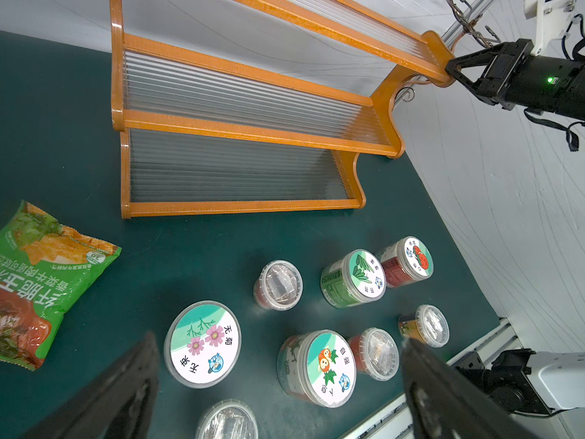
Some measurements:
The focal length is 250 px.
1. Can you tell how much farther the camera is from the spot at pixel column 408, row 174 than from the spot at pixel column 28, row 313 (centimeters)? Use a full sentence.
Subtracting the depth of the spot at pixel column 28, row 313 from that of the spot at pixel column 408, row 174 gives 54.7 centimeters.
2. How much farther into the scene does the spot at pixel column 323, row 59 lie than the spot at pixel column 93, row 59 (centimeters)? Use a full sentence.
Depth-wise, the spot at pixel column 323, row 59 exceeds the spot at pixel column 93, row 59 by 23.1 centimeters.
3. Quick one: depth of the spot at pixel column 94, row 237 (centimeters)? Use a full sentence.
Looking through the camera, the spot at pixel column 94, row 237 is about 31.0 centimeters away.
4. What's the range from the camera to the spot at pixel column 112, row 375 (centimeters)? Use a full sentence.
From where the picture was taken, the spot at pixel column 112, row 375 is about 7.1 centimeters away.
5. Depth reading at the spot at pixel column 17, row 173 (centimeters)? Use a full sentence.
Along the camera's viewing axis, the spot at pixel column 17, row 173 is 32.1 centimeters out.
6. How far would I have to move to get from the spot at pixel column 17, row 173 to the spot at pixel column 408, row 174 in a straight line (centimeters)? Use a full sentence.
The Euclidean distance from the spot at pixel column 17, row 173 to the spot at pixel column 408, row 174 measures 88.7 centimeters.
